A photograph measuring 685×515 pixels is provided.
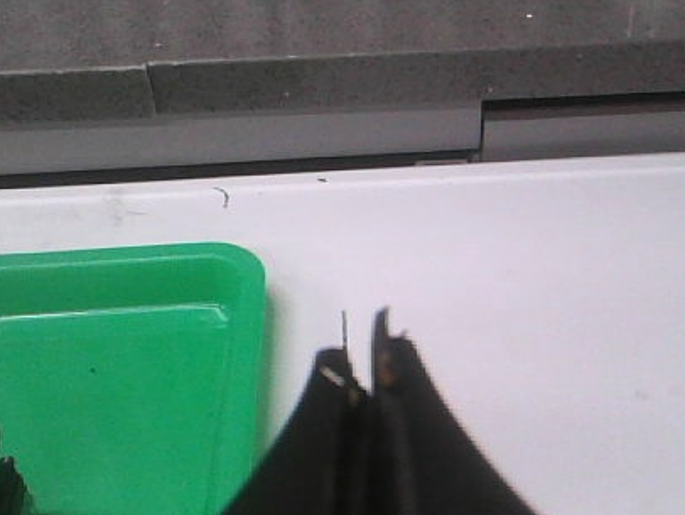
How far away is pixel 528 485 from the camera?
389mm

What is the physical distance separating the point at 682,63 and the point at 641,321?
0.619 feet

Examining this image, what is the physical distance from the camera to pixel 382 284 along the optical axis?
50.1 centimetres

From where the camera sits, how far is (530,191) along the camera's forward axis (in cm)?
56.7

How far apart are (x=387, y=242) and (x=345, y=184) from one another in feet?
0.239

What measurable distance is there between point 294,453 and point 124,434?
0.354 metres

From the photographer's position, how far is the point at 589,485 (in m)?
0.387

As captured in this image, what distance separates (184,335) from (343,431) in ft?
1.289

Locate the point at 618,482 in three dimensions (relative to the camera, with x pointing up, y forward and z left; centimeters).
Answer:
(-10.1, 38.7, -12.5)

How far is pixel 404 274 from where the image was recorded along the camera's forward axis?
0.507 meters

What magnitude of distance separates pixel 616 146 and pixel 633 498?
29.5 cm

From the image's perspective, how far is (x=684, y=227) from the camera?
528 millimetres

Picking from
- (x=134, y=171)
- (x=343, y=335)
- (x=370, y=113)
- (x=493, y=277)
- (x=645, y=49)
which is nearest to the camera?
(x=343, y=335)

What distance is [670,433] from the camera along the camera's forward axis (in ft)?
1.331

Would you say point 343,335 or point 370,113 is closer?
point 343,335

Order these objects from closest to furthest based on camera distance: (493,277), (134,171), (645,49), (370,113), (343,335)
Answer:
(343,335)
(493,277)
(645,49)
(370,113)
(134,171)

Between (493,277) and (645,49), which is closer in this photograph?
(493,277)

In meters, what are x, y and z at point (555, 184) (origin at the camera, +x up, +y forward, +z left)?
(0.050, 0.572, -0.148)

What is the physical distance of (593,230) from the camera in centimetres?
53.0

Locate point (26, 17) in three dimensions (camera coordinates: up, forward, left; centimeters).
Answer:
(17.7, 60.7, 23.4)

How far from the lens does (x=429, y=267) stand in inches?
20.12

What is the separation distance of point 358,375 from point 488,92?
0.476 m

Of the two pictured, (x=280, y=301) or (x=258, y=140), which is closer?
(x=280, y=301)
